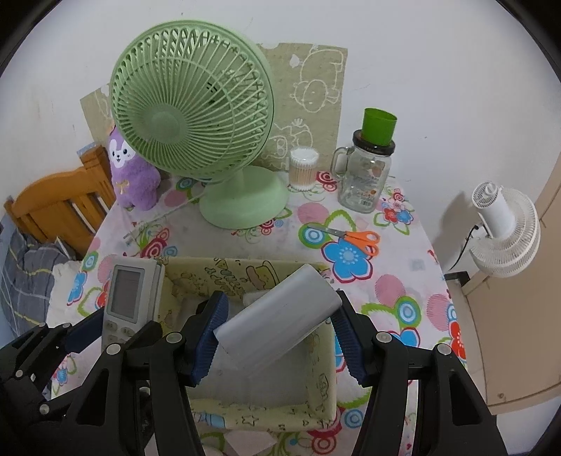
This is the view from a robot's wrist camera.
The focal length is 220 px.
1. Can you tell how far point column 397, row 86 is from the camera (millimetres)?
307 mm
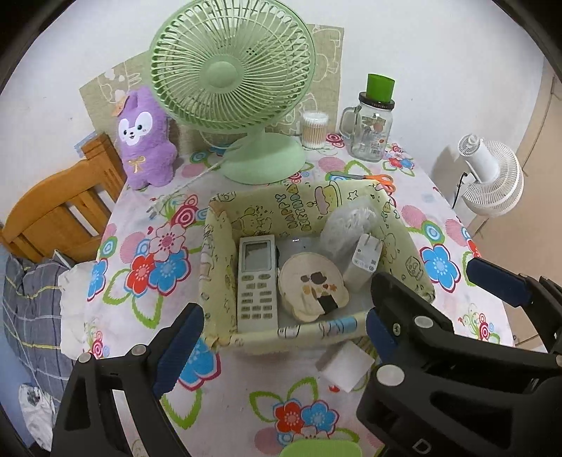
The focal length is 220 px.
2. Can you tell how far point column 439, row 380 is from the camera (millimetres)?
35 mm
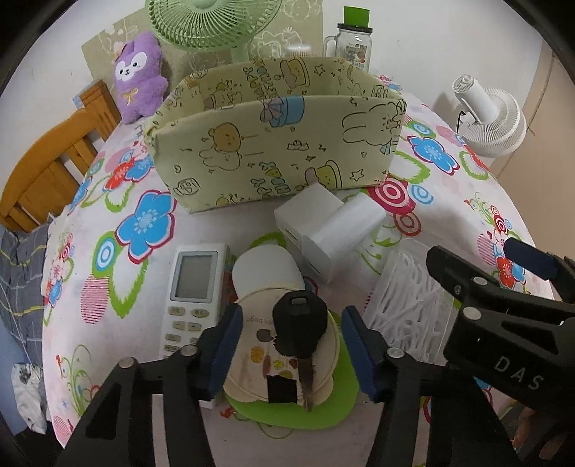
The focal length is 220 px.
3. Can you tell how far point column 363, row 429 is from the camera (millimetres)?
112 mm
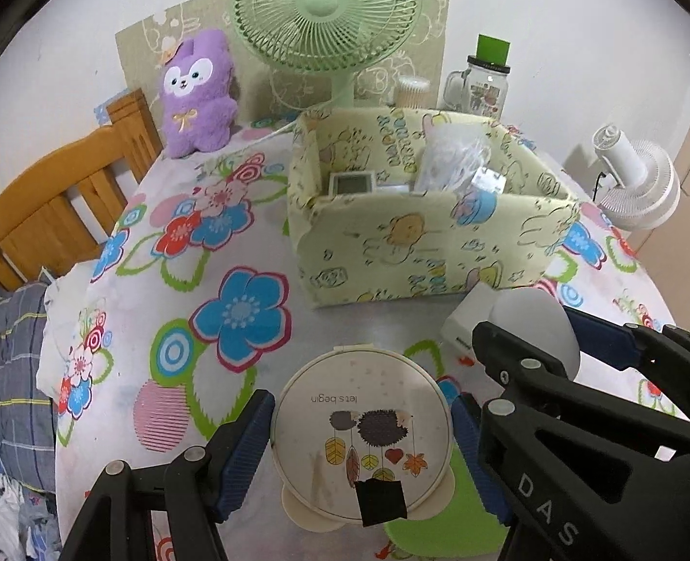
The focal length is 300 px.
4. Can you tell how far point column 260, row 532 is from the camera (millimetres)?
127 mm
